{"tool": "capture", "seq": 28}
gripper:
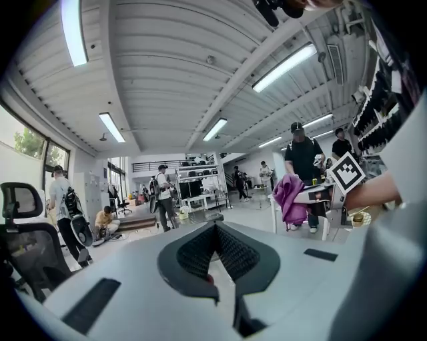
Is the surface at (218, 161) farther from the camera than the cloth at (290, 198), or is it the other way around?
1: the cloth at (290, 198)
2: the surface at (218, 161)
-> 2
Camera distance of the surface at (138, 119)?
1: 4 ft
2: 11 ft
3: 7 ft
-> 3
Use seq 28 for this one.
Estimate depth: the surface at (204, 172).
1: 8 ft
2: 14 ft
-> 2
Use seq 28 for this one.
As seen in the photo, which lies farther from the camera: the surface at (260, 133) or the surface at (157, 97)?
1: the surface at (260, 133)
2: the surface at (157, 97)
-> 1
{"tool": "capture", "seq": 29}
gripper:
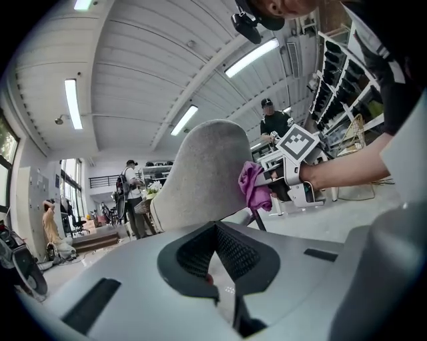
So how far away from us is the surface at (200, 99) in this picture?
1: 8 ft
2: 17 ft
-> 1
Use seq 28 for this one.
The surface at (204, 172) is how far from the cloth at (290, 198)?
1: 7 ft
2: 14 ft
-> 2
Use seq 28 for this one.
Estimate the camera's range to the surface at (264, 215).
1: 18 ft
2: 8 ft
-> 2
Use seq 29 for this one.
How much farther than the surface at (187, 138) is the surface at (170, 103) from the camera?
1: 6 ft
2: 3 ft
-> 1
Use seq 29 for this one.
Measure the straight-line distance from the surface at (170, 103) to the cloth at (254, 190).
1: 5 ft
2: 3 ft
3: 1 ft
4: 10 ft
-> 4
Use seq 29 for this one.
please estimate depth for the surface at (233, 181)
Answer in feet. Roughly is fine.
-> 1 ft
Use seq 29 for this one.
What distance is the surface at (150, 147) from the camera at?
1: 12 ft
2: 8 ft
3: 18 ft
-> 1
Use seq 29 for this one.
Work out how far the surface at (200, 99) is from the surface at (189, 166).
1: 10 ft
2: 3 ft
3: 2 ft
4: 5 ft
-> 1
